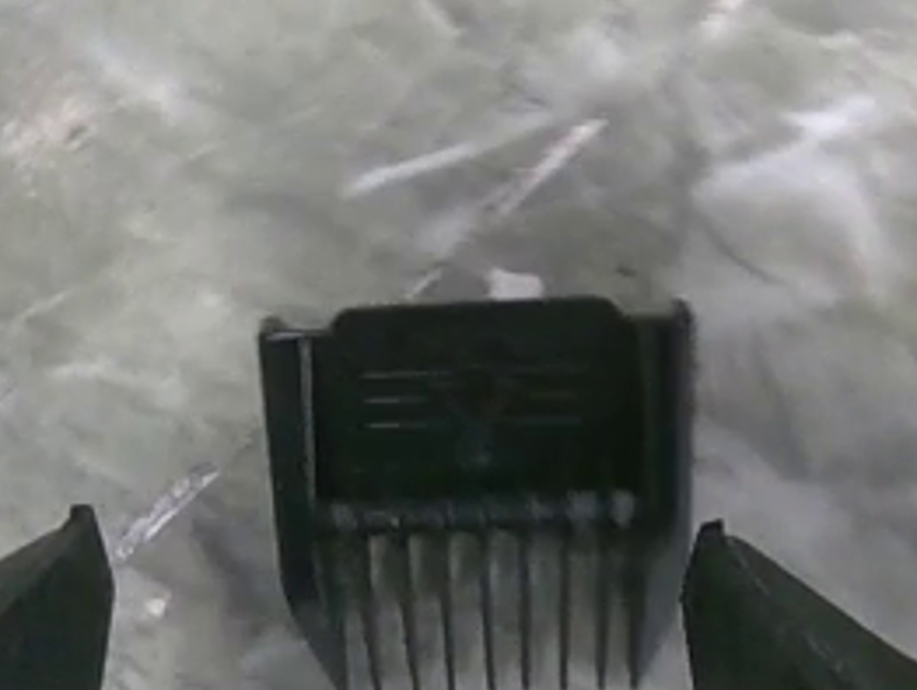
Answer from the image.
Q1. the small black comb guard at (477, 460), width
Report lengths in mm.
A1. For the small black comb guard at (477, 460), the width is 48 millimetres.

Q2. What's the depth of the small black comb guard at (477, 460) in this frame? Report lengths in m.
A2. The estimated depth of the small black comb guard at (477, 460) from the camera is 0.160 metres.

